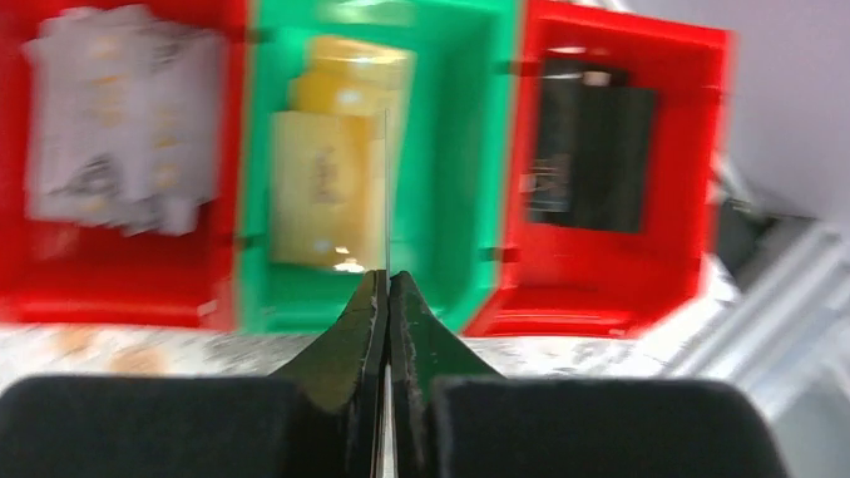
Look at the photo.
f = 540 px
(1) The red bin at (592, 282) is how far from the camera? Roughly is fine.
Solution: around 35cm
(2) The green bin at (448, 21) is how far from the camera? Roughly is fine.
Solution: around 27cm
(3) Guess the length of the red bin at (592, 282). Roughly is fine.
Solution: around 18cm
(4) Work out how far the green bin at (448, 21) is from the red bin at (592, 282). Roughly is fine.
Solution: around 19cm
